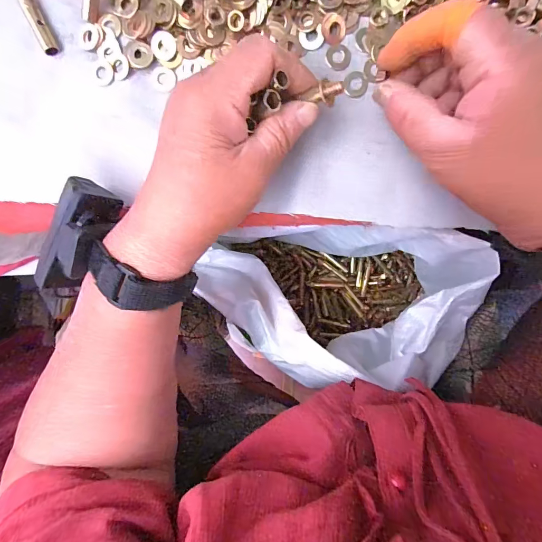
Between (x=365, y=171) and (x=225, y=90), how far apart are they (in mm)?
117

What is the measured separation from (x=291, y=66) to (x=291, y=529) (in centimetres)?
25.7

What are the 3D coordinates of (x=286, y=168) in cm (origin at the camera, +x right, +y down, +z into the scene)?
(1.1, -7.0, 24.5)

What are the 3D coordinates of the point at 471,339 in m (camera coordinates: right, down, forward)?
(0.214, 0.073, 0.380)

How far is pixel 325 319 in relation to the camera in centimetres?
59.7

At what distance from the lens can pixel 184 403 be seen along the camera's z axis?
321 millimetres

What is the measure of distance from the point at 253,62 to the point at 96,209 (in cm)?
12.7

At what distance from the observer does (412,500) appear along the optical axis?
218 millimetres

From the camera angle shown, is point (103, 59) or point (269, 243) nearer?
point (103, 59)

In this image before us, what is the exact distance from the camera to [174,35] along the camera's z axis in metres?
0.237

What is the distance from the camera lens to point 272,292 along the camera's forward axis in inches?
16.59

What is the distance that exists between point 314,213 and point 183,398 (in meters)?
0.201

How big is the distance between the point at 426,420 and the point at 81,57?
0.347 meters

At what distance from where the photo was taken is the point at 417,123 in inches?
7.45

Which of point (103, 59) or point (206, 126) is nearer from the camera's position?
point (206, 126)

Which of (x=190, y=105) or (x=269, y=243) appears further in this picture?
(x=269, y=243)

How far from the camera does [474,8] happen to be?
16.1 centimetres

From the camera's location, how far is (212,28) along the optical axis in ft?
0.769

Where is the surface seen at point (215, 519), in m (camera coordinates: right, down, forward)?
(-0.031, 0.137, 0.201)

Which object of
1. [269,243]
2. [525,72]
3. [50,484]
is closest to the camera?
[525,72]

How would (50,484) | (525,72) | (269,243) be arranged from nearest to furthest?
(525,72) → (50,484) → (269,243)

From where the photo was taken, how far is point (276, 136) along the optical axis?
19.9cm

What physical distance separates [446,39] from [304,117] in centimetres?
7.9
